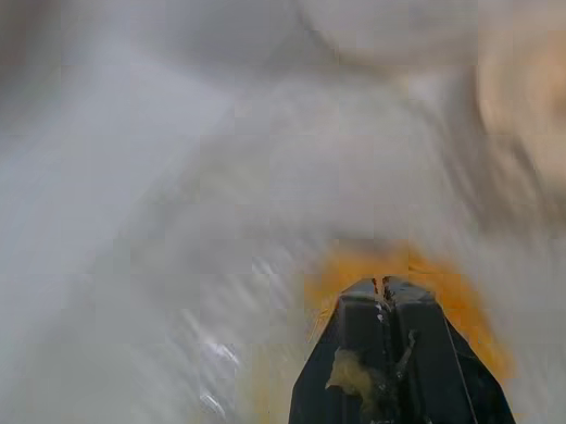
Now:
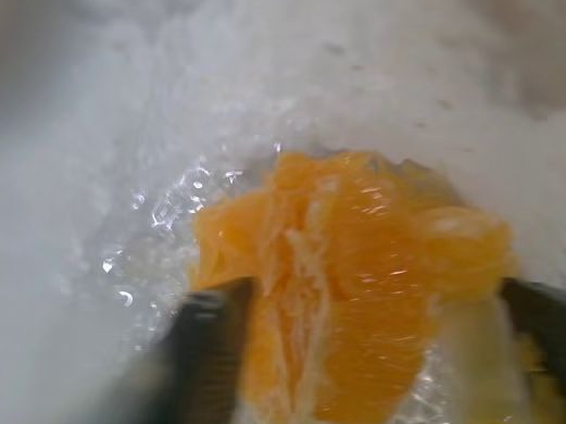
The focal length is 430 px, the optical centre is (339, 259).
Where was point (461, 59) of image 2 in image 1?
[440, 179]
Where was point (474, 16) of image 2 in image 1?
[451, 159]
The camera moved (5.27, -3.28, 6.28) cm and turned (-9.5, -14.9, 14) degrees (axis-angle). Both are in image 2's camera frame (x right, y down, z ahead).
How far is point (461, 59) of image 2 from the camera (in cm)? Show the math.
In image 1: (440, 179)
Lens distortion: small
With the camera's turn undone = (440, 179) rotated by (9.5, 14.9, -14) degrees = (541, 49)
Disparity in x = 541 - 461 = 80 px
Pixels from centre = 541 - 339 = 202 px
Depth = (focal length · move right - pixels from centre · move ahead) / disparity = (430 · 5.27 - 202 · 6.28) / 80 = (2266.1 - 1268.56) / 80 = 997.54 / 80 = 12.5 cm
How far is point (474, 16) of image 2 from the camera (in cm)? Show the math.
In image 1: (451, 159)
Lens distortion: small
With the camera's turn undone = (451, 159) rotated by (9.5, 14.9, -14) degrees = (550, 21)
Disparity in x = 550 - 474 = 76 px
Pixels from centre = 550 - 339 = 211 px
Depth = (focal length · move right - pixels from centre · move ahead) / disparity = (430 · 5.27 - 211 · 6.28) / 76 = (2266.1 - 1325.08) / 76 = 941.02 / 76 = 12.4 cm
